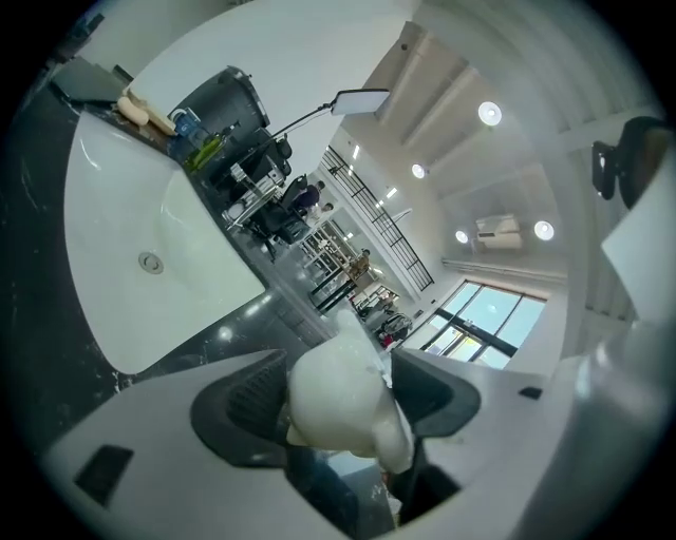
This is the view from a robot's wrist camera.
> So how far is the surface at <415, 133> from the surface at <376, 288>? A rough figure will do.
6.5 meters
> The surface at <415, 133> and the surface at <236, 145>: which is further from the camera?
the surface at <415, 133>
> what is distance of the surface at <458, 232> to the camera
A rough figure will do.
5.0 meters
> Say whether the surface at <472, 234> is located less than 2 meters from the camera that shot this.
no
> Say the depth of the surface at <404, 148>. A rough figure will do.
5.5 meters
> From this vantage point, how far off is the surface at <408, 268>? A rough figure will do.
6.4 meters
